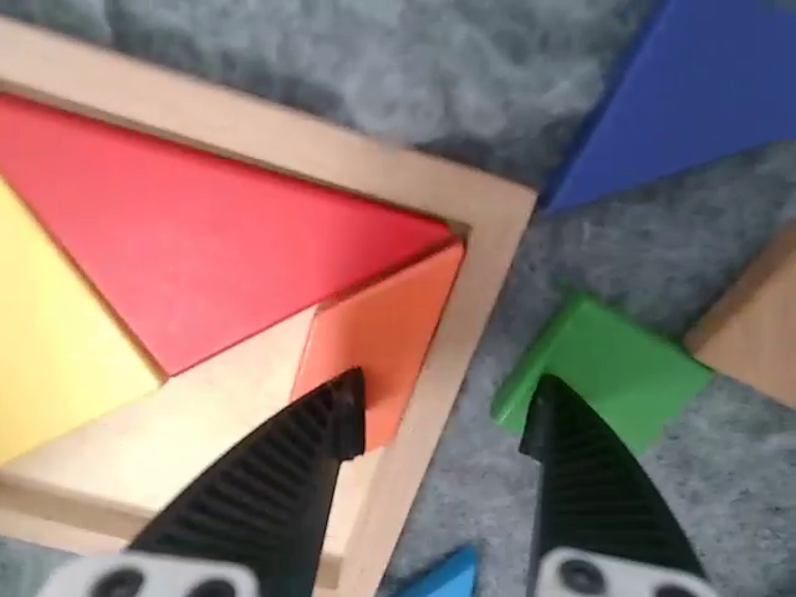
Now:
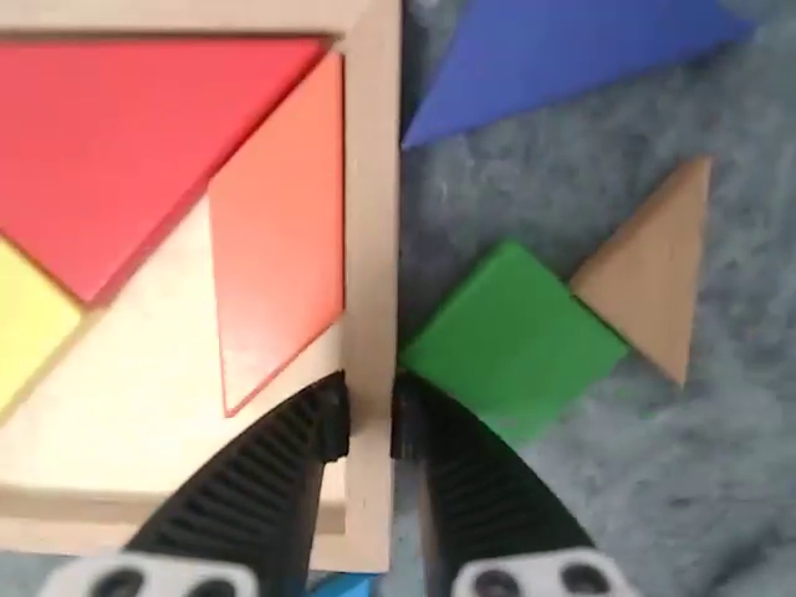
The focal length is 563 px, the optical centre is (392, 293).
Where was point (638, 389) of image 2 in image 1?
[753, 413]
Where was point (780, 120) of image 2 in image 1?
out of view
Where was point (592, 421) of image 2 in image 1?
[704, 440]
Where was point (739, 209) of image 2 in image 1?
out of view
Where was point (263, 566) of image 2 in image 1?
on the gripper
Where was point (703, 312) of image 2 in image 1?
out of view
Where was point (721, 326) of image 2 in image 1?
out of view
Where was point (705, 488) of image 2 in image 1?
out of view
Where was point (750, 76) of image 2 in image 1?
out of view
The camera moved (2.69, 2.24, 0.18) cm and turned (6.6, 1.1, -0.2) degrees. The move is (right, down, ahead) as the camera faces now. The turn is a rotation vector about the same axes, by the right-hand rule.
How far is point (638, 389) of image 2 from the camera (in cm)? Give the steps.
Match in image 1: (753, 413)
Lens distortion: small
Without the rotation = (753, 413) rotated by (-6.6, -1.1, 0.2) degrees = (749, 482)
Disparity in x = 749 - 638 = 111 px
Pixels from centre = 749 - 392 = 357 px
Depth = (focal length * move right - pixels from centre * move ahead) / disparity = (563 * 2.69 - 357 * 0.18) / 111 = (1514.47 - 64.26) / 111 = 1450.21 / 111 = 13.1 cm
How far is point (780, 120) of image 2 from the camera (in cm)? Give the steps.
Match in image 1: out of view, so can't triangulate
Estimated depth: about 11.4 cm
